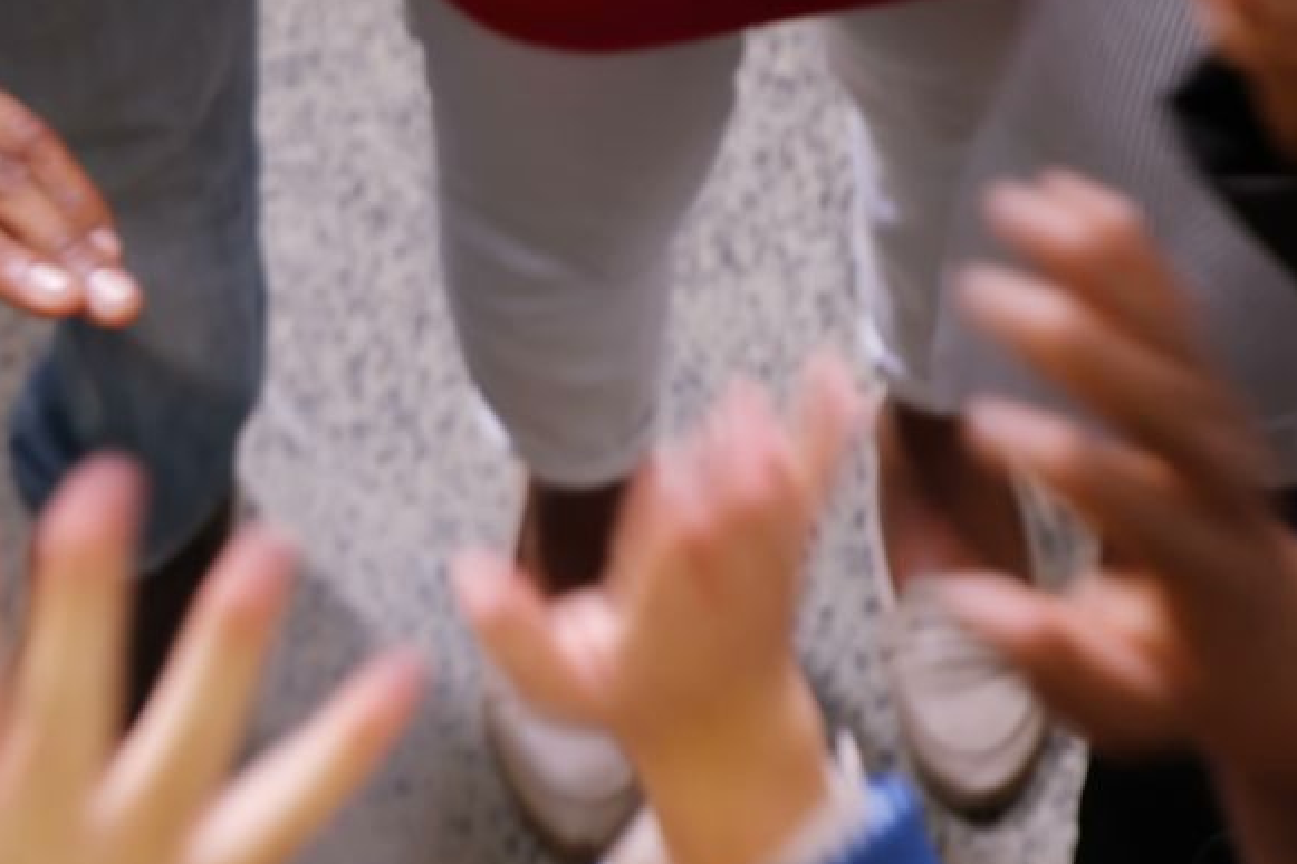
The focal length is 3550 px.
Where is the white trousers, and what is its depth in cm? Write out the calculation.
Pixel: (632, 184)
Endpoints: (445, 275), (990, 92)
Apparent span = √((990 − 445)² + (275 − 92)²) = 575 px
True span ≈ 32.3 cm
Depth = focal length × true span / apparent span = 3550 × 32.3 / 575 = 199.4 cm
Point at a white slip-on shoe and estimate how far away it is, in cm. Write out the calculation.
Pixel: (956, 688)
Endpoints: (878, 454), (990, 820)
Apparent span = √((990 − 878)² + (820 − 454)²) = 383 px
True span ≈ 24.3 cm
Depth = focal length × true span / apparent span = 3550 × 24.3 / 383 = 225.2 cm
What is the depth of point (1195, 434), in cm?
128.0
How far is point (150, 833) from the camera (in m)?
1.243
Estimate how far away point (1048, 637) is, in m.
1.281
